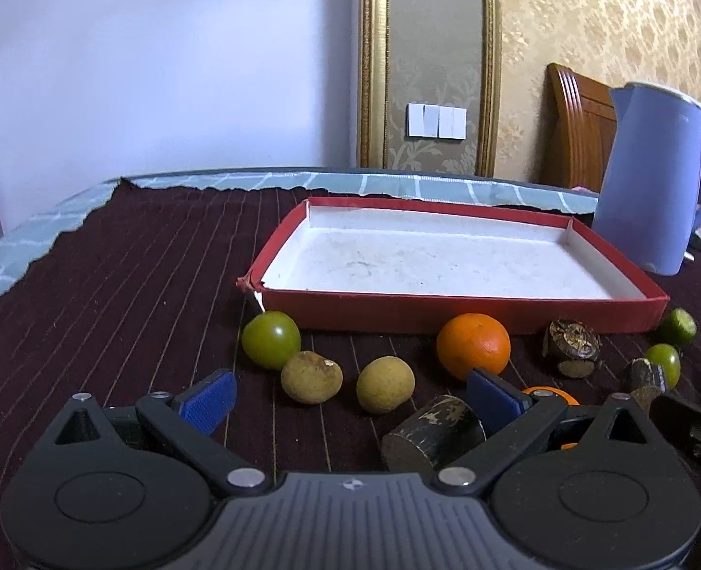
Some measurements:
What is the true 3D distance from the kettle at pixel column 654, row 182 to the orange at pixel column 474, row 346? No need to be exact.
The distance separating the kettle at pixel column 654, row 182 and the orange at pixel column 474, row 346 is roughly 35 cm.
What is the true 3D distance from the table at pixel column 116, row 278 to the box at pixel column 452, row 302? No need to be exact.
The distance separating the table at pixel column 116, row 278 and the box at pixel column 452, row 302 is roughly 30 cm.
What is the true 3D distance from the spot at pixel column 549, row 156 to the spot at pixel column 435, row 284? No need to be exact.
The distance separating the spot at pixel column 549, row 156 and the spot at pixel column 435, row 284 is roughly 101 cm.
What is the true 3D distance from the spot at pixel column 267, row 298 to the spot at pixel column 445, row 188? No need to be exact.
The distance separating the spot at pixel column 267, row 298 and the spot at pixel column 445, row 188 is roughly 44 cm.
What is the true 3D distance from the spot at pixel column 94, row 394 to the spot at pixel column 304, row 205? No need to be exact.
The distance separating the spot at pixel column 94, row 394 and the spot at pixel column 304, row 205 is roughly 26 cm.
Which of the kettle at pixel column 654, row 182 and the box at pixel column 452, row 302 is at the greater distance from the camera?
Checking the kettle at pixel column 654, row 182 against the box at pixel column 452, row 302, the farther from the camera turns out to be the kettle.
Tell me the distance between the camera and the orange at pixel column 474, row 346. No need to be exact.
The range from the camera to the orange at pixel column 474, row 346 is 18 cm.
